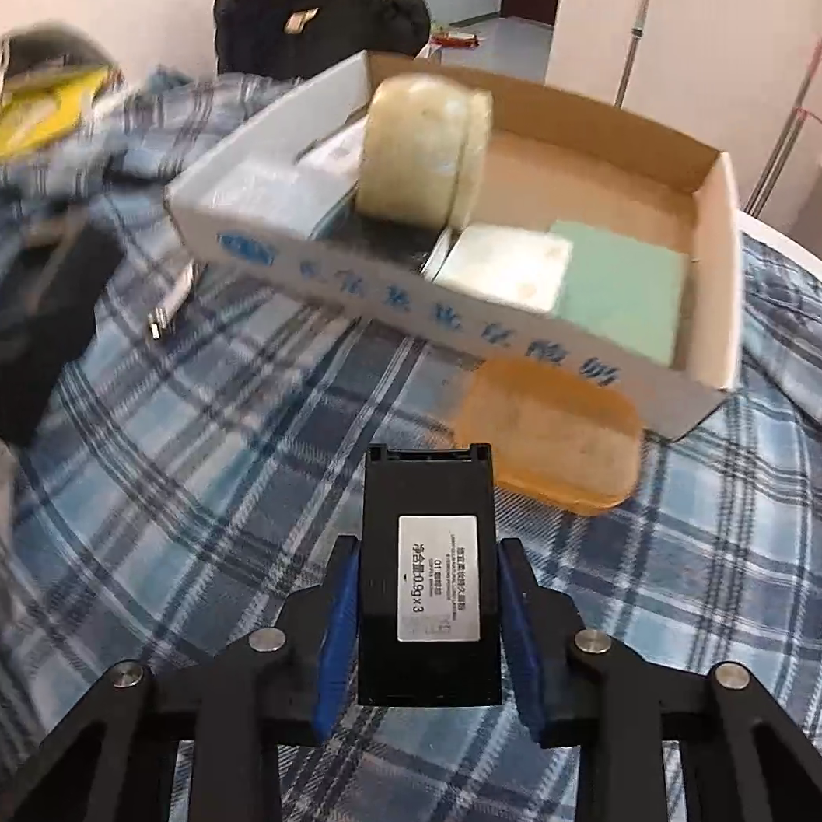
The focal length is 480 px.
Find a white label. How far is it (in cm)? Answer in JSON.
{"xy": [439, 576], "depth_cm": 11.5}
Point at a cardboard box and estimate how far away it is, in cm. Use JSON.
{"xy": [564, 155], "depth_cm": 25.0}
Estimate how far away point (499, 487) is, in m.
0.15
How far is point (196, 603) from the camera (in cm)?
13.3
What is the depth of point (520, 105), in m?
0.24
